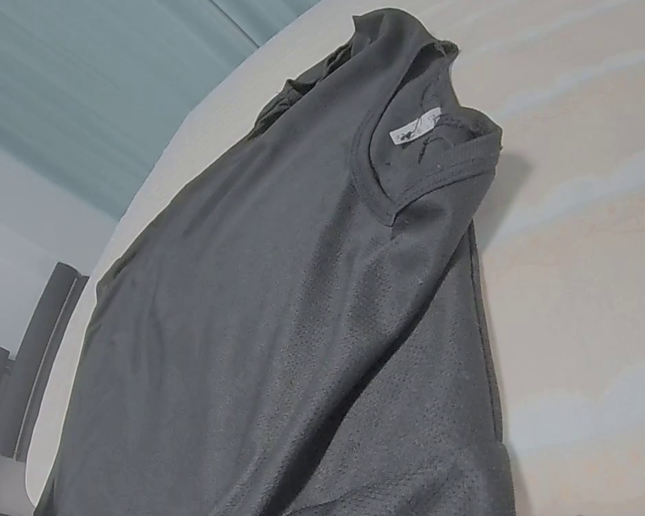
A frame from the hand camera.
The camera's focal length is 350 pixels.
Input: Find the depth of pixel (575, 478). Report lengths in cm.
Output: 6.2 cm.
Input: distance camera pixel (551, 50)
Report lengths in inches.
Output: 6.7 in.
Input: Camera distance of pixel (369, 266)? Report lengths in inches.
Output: Pixel (369, 266) sits about 6.1 in away.
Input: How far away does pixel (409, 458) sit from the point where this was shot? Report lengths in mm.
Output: Its depth is about 92 mm.
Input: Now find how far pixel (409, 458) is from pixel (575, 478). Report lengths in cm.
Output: They're about 4.9 cm apart.
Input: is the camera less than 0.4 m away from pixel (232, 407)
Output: yes
